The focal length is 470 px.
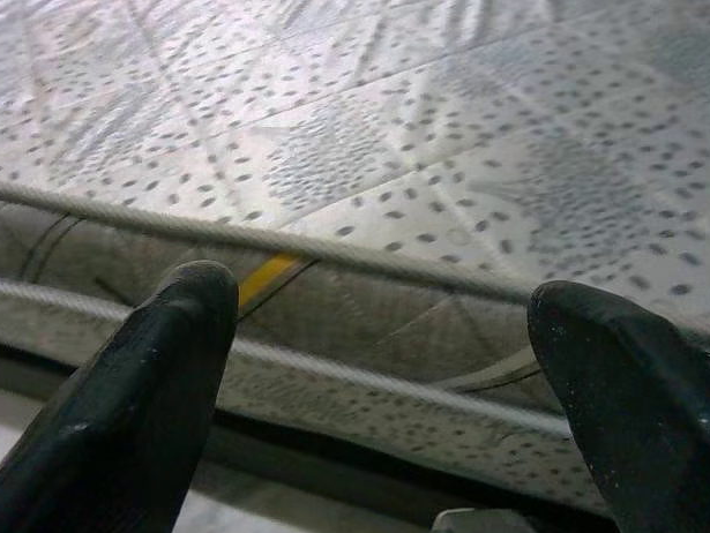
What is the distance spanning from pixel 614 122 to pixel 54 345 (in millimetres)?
468

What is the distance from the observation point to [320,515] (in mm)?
549

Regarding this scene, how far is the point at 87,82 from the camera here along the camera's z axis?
38.6 cm

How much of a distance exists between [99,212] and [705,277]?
0.325 m

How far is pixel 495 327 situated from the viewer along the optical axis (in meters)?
0.225

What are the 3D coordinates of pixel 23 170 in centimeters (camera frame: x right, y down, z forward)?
(-22.3, -6.5, 31.6)

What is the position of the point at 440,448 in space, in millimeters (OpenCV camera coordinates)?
(59, 126, 324)

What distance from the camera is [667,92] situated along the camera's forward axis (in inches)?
12.43

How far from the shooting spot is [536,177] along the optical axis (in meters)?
0.268

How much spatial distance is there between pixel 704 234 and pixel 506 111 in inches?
5.45

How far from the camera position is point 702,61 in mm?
339

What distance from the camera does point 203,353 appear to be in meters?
0.081

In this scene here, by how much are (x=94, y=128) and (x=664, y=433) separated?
38.2cm

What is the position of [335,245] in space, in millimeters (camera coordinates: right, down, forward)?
(-10, -11, 246)

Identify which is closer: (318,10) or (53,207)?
(53,207)

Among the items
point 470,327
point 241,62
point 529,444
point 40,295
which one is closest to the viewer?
point 470,327

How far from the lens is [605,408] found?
76mm

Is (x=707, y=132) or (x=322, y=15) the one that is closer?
(x=707, y=132)

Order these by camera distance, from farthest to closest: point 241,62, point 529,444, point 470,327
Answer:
point 241,62
point 529,444
point 470,327

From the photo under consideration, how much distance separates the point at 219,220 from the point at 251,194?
2.5 cm

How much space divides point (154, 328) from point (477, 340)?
185 millimetres

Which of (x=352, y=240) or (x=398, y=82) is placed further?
(x=398, y=82)

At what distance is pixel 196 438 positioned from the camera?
80 mm
